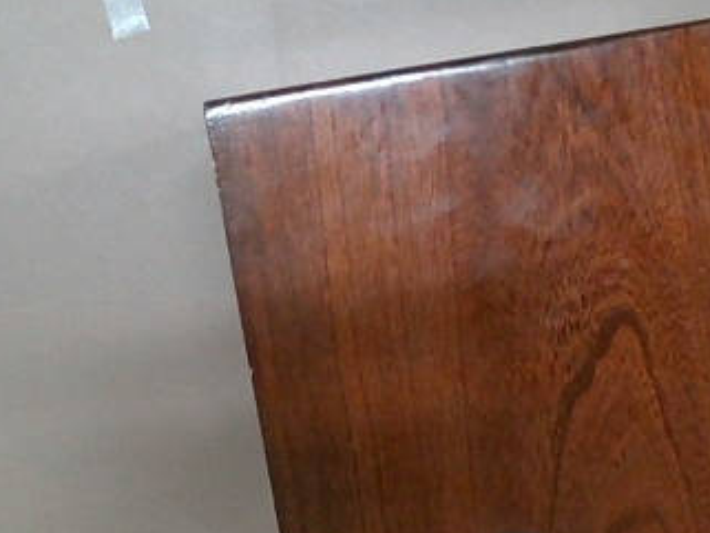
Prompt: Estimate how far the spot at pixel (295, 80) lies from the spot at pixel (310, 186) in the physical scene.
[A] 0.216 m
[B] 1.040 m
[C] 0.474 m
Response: [A] 0.216 m

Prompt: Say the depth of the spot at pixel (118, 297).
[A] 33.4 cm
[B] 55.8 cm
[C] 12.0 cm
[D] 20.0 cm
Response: [B] 55.8 cm

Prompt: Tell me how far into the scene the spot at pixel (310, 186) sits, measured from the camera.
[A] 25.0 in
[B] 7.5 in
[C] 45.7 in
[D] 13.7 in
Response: [D] 13.7 in

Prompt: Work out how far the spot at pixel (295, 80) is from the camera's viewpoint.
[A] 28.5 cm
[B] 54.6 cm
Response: [B] 54.6 cm

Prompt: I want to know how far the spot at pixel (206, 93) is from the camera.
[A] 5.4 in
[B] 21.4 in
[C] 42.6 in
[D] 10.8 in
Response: [B] 21.4 in

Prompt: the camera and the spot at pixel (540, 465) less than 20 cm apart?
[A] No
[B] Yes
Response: [A] No

